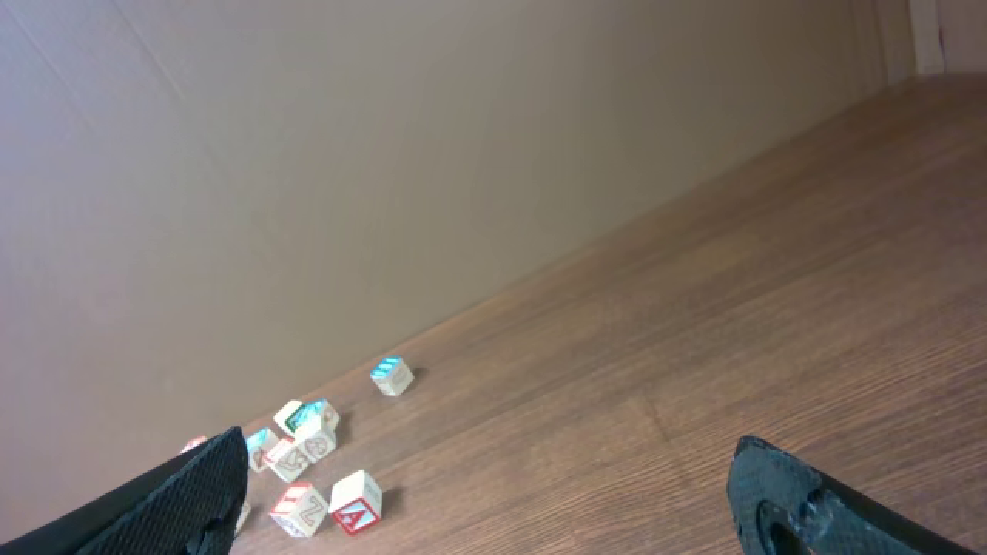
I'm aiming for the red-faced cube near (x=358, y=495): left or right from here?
Should be left.
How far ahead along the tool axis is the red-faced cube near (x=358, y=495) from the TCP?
About 7.9 inches along the axis.
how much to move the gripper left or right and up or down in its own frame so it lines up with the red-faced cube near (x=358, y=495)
It's 3.9 inches left and 9.3 inches down.
